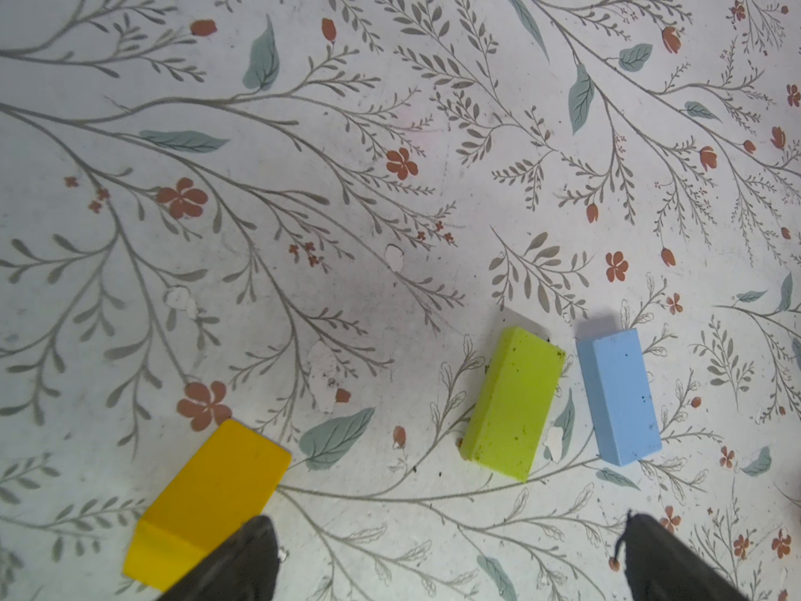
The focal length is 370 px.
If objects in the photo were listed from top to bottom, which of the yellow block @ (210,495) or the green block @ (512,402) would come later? the yellow block
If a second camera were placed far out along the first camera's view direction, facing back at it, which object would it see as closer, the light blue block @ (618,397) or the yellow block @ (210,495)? the light blue block
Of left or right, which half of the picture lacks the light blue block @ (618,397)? left
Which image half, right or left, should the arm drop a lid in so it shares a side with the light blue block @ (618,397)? right
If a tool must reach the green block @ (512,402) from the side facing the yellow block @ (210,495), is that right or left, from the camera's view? left
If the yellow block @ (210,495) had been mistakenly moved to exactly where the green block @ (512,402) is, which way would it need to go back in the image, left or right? left
